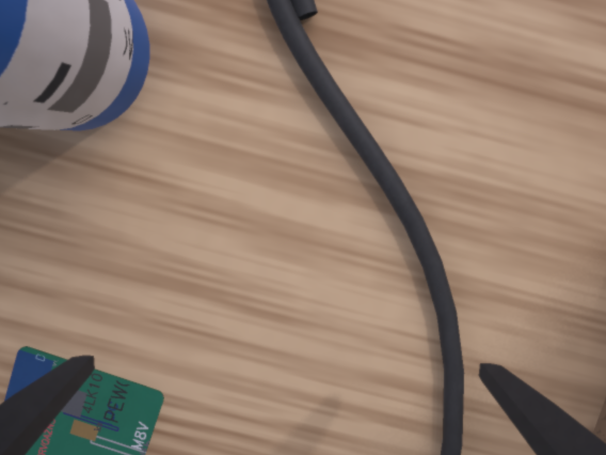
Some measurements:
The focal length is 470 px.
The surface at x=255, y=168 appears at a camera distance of 0.155 m.
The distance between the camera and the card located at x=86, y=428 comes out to 0.171 m.
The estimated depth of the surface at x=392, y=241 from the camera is 0.159 m.
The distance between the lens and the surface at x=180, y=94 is 0.151 m.
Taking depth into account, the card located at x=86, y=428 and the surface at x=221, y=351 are 0.058 m apart.
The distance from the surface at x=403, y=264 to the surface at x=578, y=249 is 0.058 m.
